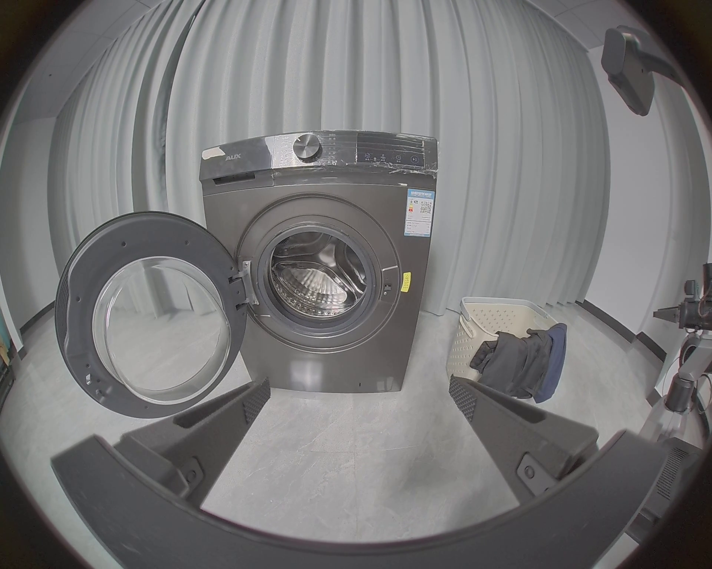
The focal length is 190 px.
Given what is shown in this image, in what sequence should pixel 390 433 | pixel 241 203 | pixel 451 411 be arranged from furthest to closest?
1. pixel 451 411
2. pixel 390 433
3. pixel 241 203

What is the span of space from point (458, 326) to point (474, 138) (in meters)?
1.01

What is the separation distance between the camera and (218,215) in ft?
1.36

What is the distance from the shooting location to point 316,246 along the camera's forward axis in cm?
71.8

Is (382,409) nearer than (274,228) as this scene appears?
No

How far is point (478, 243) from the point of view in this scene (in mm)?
1003

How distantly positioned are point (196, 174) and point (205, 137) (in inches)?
8.45

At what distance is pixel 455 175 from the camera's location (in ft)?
2.85

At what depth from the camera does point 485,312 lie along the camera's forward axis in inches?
27.87

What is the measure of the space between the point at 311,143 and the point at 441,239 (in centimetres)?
90.2

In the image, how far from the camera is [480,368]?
1.633ft

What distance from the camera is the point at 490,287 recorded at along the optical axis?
44.68 inches

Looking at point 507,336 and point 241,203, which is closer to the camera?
point 241,203

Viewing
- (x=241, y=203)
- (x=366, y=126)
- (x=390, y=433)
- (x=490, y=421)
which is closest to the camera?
(x=490, y=421)

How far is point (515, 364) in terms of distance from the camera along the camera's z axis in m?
0.44

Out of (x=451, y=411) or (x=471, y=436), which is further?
(x=451, y=411)

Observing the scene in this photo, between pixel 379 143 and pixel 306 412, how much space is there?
831 mm

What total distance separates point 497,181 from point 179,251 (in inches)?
57.47

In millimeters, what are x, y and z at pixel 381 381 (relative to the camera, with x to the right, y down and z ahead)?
(94, 345, 644)

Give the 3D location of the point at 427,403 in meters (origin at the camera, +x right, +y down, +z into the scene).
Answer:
(0.271, 0.454, 0.636)

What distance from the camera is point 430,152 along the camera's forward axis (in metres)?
0.36

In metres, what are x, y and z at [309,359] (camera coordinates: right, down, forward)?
(-0.150, 0.245, 0.596)

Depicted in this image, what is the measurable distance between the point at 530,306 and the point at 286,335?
3.157 ft
